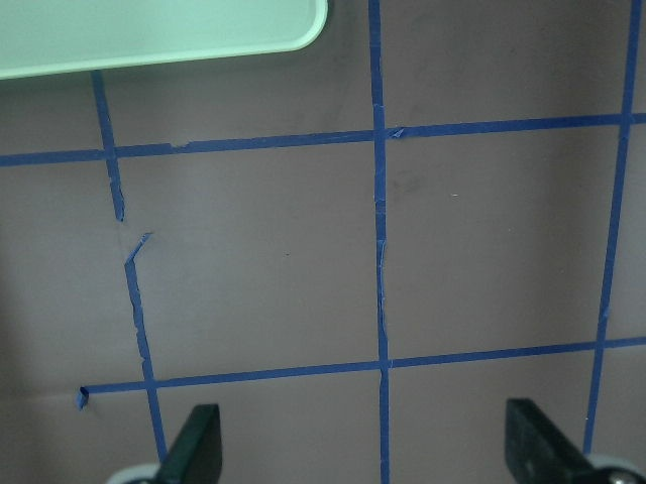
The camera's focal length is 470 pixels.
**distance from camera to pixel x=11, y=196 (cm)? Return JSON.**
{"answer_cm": 42.5}

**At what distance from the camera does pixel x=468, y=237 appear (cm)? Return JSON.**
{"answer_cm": 46.7}

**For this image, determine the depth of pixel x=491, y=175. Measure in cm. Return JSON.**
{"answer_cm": 45.1}

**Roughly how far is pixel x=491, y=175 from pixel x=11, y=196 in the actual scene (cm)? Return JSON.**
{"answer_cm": 44.7}

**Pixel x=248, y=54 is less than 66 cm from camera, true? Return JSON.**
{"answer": true}

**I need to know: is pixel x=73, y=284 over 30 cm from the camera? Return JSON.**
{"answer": true}

